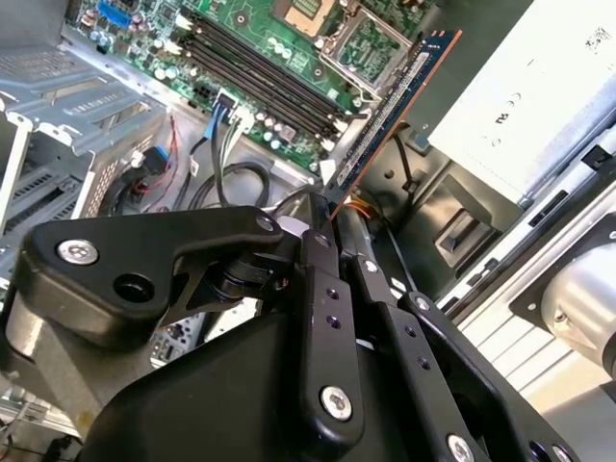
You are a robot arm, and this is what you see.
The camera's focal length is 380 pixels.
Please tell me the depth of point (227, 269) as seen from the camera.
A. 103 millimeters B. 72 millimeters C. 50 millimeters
A. 103 millimeters
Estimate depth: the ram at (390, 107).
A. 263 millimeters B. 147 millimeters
B. 147 millimeters
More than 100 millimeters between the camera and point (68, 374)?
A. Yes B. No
B. No
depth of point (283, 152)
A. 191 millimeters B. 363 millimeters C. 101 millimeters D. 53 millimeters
B. 363 millimeters
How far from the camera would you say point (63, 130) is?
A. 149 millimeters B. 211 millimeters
B. 211 millimeters
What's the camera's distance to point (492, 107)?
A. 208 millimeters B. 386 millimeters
A. 208 millimeters
